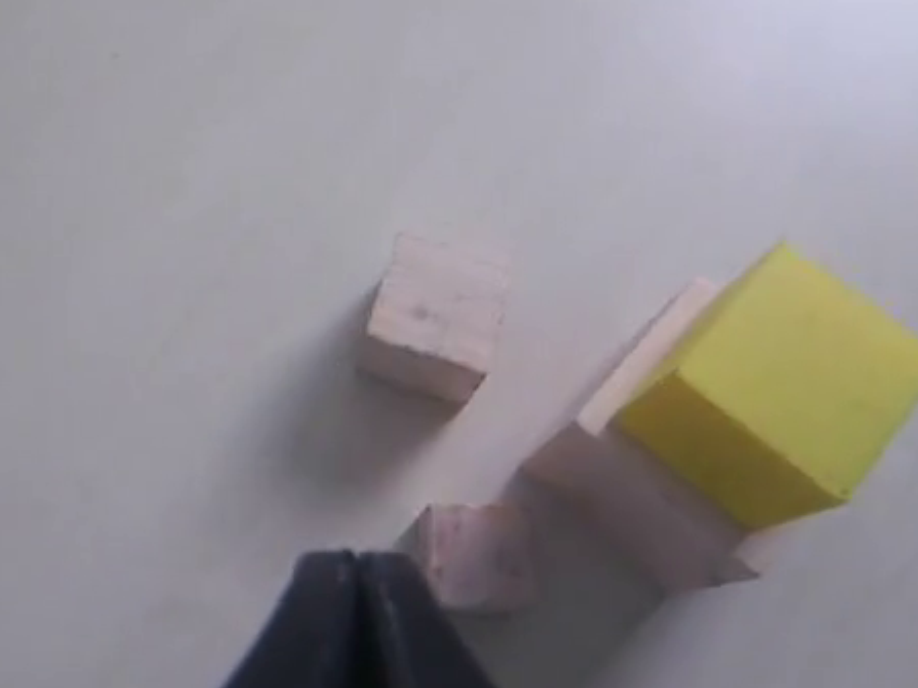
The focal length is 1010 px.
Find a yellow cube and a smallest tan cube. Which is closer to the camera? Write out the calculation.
Yellow cube: pixel (795, 378), depth ~ 29.6 cm
Smallest tan cube: pixel (438, 311), depth ~ 38.9 cm
Comparison: 29.6 < 38.9
Closer to the camera: yellow cube
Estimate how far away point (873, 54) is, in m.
0.50
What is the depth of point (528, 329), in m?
0.44
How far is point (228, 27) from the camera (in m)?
0.47
